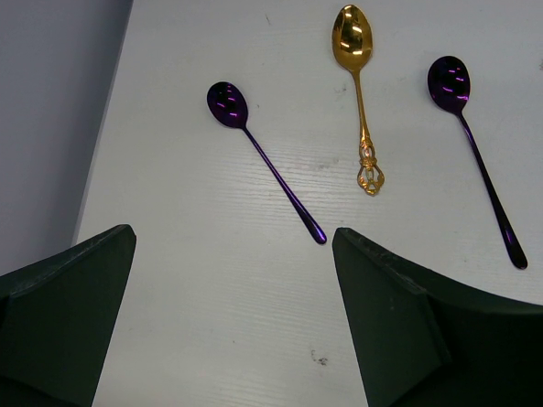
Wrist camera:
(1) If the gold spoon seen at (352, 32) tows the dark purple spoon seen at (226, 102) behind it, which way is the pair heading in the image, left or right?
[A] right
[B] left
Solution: A
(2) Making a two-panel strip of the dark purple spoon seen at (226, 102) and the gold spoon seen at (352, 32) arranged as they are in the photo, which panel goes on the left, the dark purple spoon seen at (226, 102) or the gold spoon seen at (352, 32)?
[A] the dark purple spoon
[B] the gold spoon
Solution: A
